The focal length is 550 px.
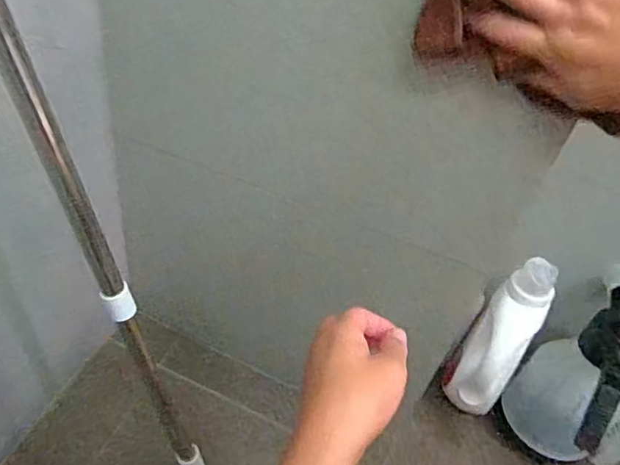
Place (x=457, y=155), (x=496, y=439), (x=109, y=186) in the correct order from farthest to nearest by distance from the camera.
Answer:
(x=496, y=439)
(x=109, y=186)
(x=457, y=155)

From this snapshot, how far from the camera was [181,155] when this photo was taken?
726 millimetres

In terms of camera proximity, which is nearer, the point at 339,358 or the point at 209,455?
the point at 339,358

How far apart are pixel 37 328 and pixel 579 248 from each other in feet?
2.641

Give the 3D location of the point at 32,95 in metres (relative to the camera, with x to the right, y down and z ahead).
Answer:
(-0.191, -0.094, 0.361)

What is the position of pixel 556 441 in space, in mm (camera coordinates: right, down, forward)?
(374, 318, 894)

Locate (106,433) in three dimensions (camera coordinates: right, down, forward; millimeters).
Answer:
(-318, 313, 846)

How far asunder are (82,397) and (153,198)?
33.1cm

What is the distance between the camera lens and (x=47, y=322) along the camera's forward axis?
2.513ft

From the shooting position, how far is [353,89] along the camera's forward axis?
1.847 feet

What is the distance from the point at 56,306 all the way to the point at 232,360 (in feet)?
0.983

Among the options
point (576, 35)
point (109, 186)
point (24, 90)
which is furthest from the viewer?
point (109, 186)

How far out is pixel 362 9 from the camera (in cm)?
51.2

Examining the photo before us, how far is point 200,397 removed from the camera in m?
0.862

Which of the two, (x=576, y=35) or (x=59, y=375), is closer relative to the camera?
(x=576, y=35)

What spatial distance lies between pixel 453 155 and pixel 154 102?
14.26 inches

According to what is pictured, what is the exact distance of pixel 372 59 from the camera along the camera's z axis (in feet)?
1.759

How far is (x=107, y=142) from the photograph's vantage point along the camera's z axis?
75.4 centimetres

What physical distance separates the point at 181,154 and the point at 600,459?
78.8 cm

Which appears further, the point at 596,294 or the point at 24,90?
the point at 596,294

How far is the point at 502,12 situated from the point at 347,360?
293 mm

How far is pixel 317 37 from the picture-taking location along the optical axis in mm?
544

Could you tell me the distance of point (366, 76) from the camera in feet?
1.801
